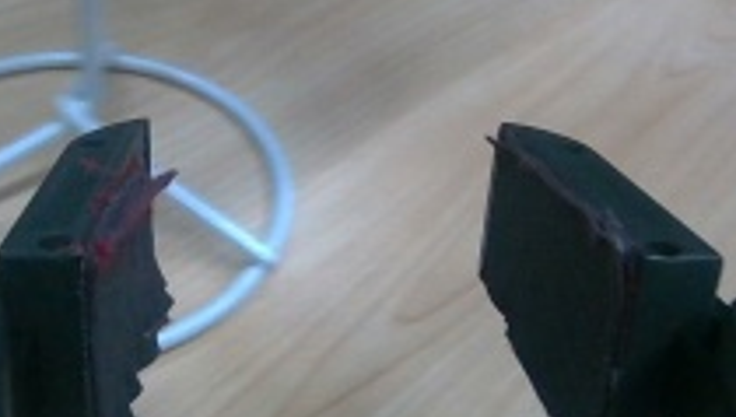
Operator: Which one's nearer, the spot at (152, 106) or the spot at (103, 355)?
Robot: The spot at (103, 355).
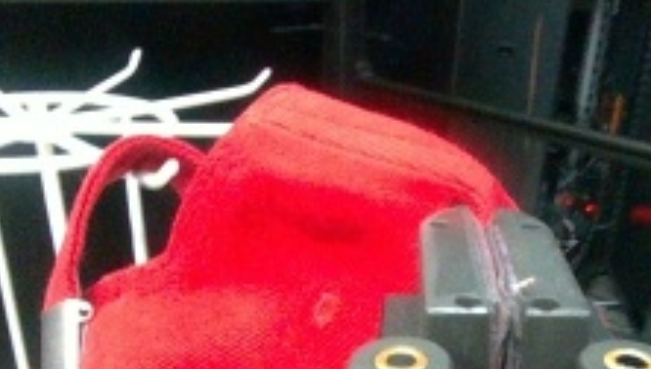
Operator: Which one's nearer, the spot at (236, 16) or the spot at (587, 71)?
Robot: The spot at (236, 16).
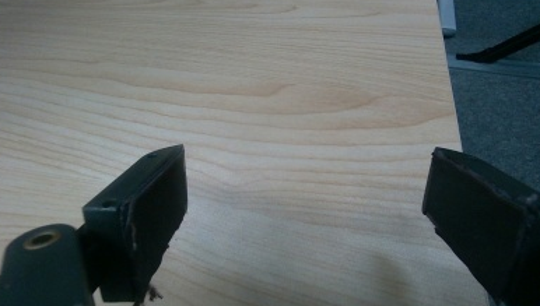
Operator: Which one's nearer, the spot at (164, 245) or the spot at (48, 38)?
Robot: The spot at (164, 245).
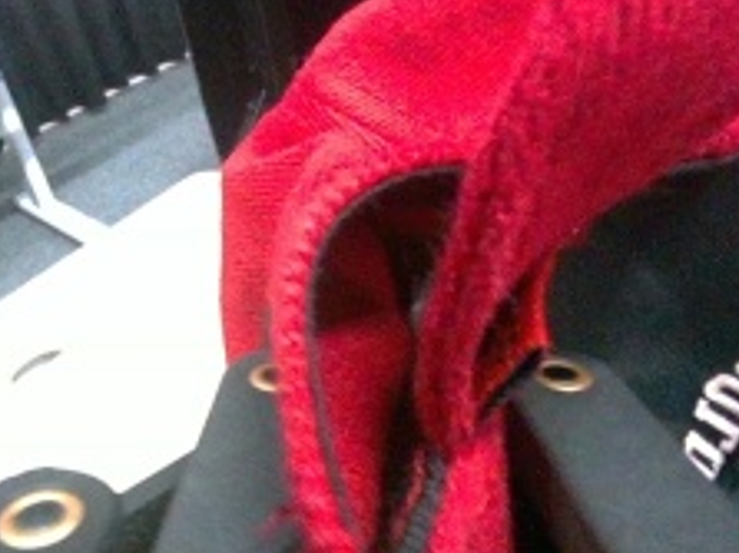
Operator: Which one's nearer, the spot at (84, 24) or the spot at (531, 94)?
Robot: The spot at (531, 94).
